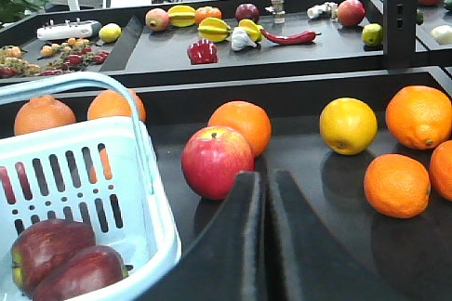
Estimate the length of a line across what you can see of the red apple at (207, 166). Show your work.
Real span ≈ 9.2 cm
Edges: (189, 185), (240, 134)
Span in the image = √((240 − 189)² + (185 − 134)²) = 72 px
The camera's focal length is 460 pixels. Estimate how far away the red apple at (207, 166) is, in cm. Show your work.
Distance = focal length × real span ÷ span in the image = 460 × 9.2 ÷ 72 = 58.8 cm
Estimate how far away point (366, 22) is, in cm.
137.8
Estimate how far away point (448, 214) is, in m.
0.547
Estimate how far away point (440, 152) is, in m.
0.560
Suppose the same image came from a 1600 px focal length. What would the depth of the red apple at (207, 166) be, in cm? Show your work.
Distance = focal length × real span ÷ span in the image = 1600 × 9.2 ÷ 72 = 204.4 cm
